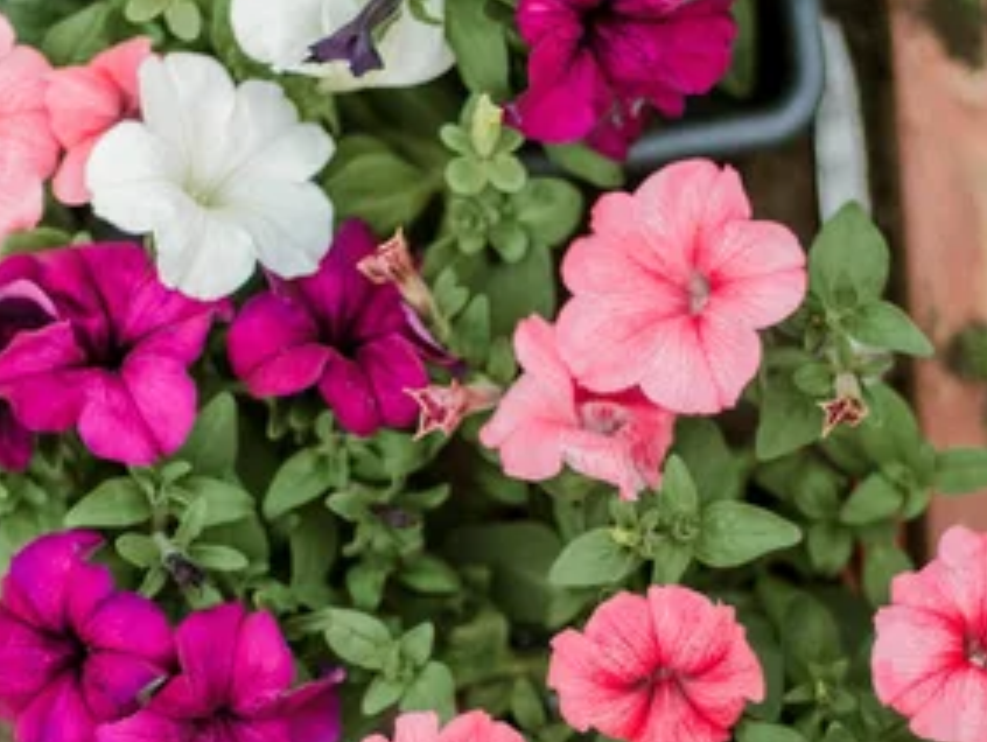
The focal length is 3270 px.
<question>Would a 47 mm slot accommodate the white petunia flower @ (215, 176) widthwise? (yes/no)</question>
<answer>No</answer>
<question>From this vantage point, how far off is the white petunia flower @ (215, 176), in millimetres? Roughly is fine. Use a full sentence.</question>
<answer>From where the picture was taken, the white petunia flower @ (215, 176) is about 948 mm away.</answer>
